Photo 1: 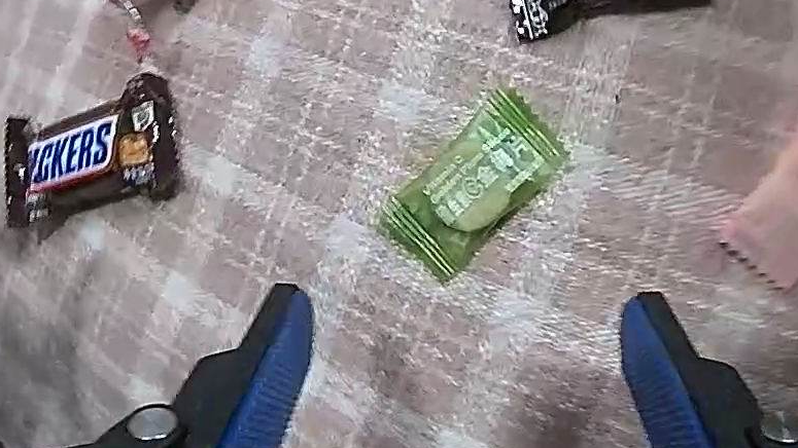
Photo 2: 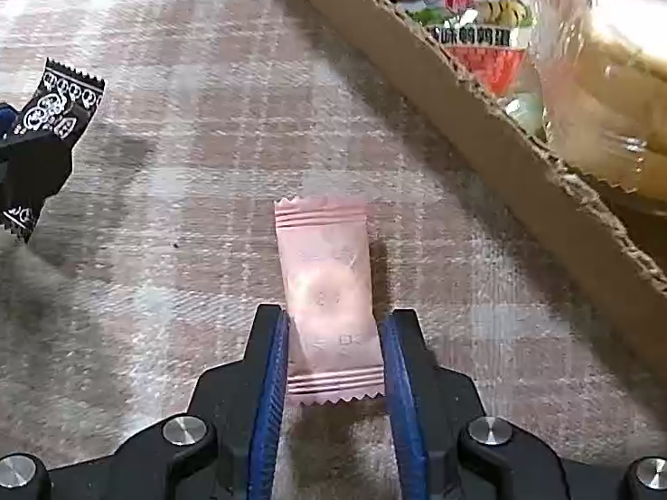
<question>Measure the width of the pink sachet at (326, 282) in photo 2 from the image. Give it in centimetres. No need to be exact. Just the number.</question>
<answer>2</answer>
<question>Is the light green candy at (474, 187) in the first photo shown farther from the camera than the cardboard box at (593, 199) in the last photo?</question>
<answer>Yep.</answer>
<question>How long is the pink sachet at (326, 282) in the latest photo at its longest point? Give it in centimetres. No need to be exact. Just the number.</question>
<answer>5</answer>
